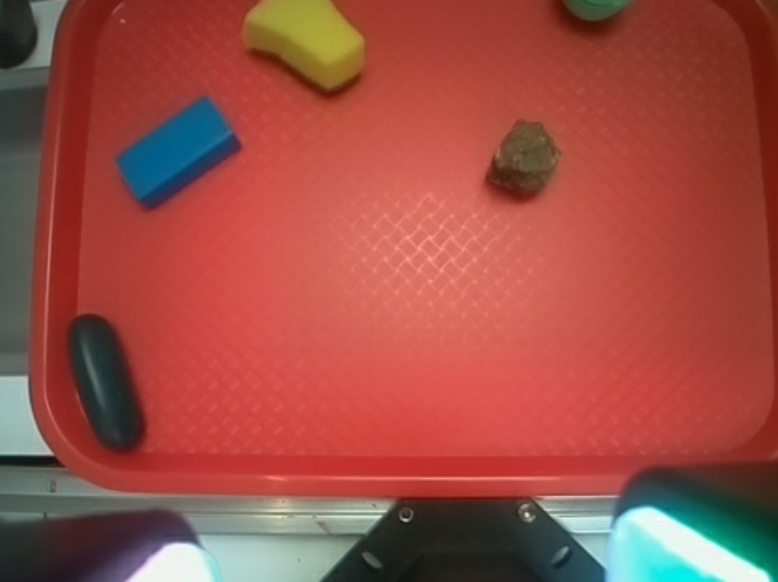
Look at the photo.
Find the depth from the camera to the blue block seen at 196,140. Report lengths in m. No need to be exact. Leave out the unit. 0.28
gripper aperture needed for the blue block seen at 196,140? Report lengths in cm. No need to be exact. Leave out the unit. 3
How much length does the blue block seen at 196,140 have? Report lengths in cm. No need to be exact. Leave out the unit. 6
